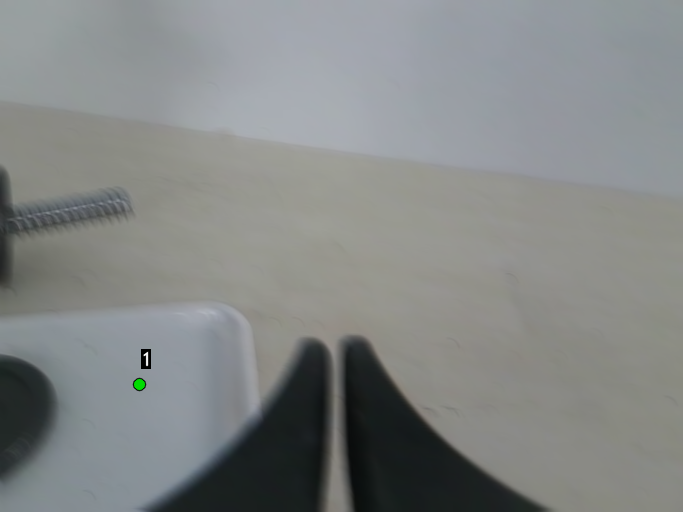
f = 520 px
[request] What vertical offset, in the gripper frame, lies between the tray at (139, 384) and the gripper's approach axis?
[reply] Down: 13.5 centimeters
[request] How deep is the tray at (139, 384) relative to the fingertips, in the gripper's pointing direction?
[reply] 18.5 centimeters
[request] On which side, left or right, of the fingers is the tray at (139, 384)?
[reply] Left
